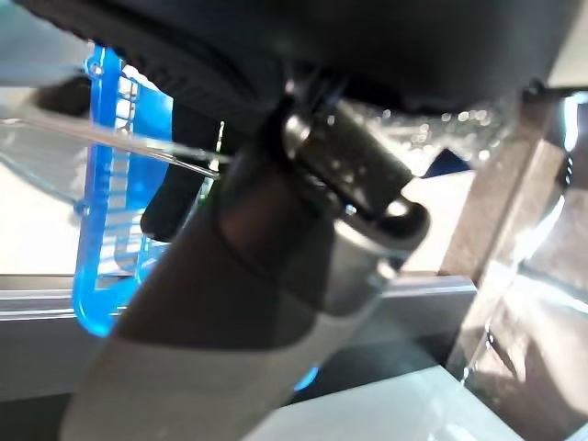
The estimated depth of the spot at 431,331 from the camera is 83 centimeters.
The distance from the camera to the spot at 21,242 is 47 centimeters.
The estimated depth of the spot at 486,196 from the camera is 85 centimeters.
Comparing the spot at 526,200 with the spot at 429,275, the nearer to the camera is the spot at 526,200.
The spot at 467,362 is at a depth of 100 centimeters.
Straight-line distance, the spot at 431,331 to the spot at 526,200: 47 centimeters.
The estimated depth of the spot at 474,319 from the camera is 91 centimeters.
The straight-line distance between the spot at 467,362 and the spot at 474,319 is 21 centimeters.
